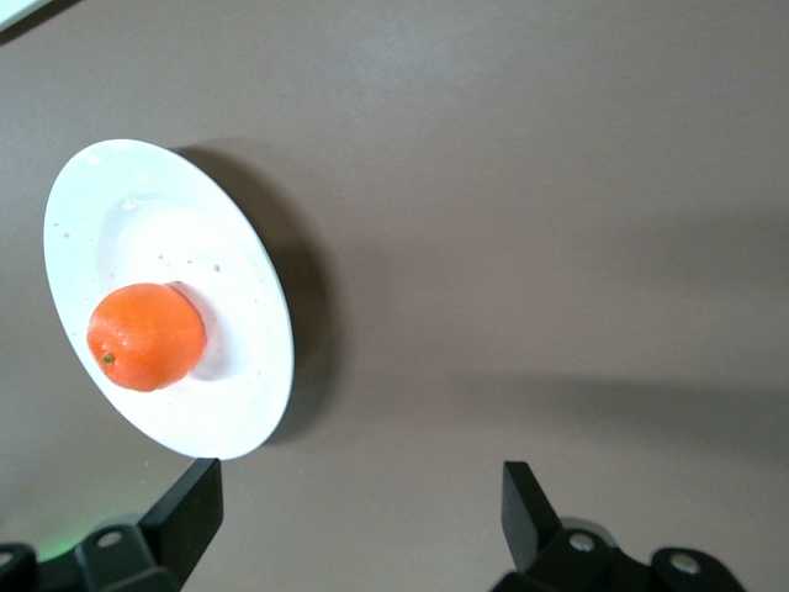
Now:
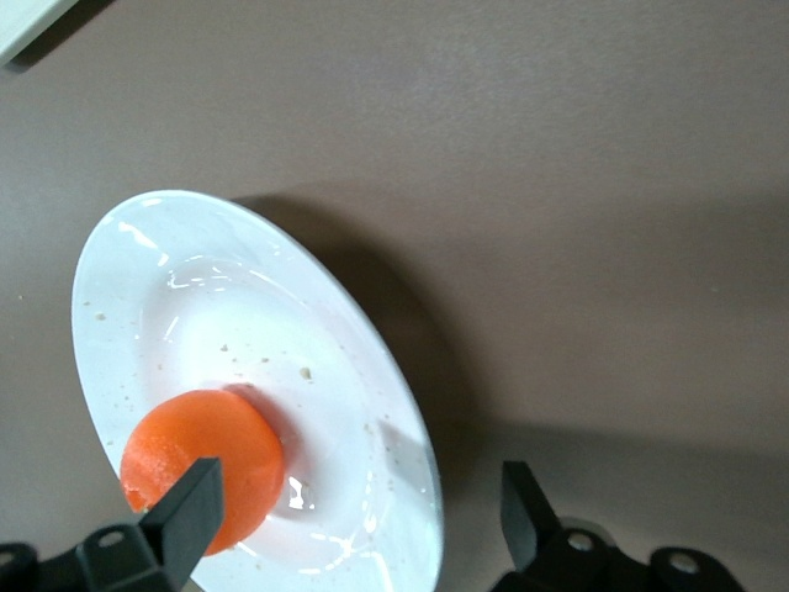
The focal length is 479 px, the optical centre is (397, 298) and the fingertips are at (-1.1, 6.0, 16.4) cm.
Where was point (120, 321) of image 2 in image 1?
[82, 238]
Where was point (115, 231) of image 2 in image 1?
[82, 167]
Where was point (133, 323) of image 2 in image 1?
[92, 240]
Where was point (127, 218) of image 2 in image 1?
[93, 158]
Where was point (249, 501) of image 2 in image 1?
[179, 350]
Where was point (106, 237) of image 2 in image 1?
[75, 171]
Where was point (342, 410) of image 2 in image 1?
[244, 303]
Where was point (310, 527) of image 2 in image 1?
[219, 381]
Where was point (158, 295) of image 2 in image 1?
[113, 216]
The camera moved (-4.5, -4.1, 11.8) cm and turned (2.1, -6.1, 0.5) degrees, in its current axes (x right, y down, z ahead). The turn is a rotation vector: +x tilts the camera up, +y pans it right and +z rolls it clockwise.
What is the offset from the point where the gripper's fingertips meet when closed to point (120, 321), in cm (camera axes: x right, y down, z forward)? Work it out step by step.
In image 1: (82, 238)
Lens distortion: small
Corrected for the turn = (82, 238) rotated by (-2.1, 6.1, -0.5) degrees = (151, 261)
Parallax in y = 261 - 321 = -60 px
Pixels from centre = 261 - 298 = -37 px
Depth = (focal length * move down - pixels from centre * move ahead) / parallax = (479 * (-4.1) - (-37) * 11.8) / (-60) = (-1963.9 - (-436.6)) / (-60) = -1527.3 / (-60) = 25.5 cm
Right of the camera: about -14.9 cm
Down from the camera: about 1.2 cm
Offset = (right, down, depth) - fingertips = (-14.9, 1.2, 25.5) - (-1.1, 6.0, 16.4) = (-13.8, -4.8, 9.1) cm
Between the fingers? no
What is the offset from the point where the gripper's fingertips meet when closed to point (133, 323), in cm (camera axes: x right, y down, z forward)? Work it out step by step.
In image 1: (92, 240)
Lens distortion: small
Corrected for the turn = (92, 240) rotated by (-2.1, 6.1, -0.5) degrees = (160, 263)
Parallax in y = 263 - 323 = -60 px
Pixels from centre = 263 - 298 = -35 px
Depth = (focal length * move down - pixels from centre * move ahead) / parallax = (479 * (-4.1) - (-35) * 11.8) / (-60) = (-1963.9 - (-413)) / (-60) = -1550.9 / (-60) = 25.8 cm
Right of the camera: about -14.4 cm
Down from the camera: about 1.4 cm
Offset = (right, down, depth) - fingertips = (-14.4, 1.4, 25.8) - (-1.1, 6.0, 16.4) = (-13.3, -4.6, 9.4) cm
Between the fingers? no
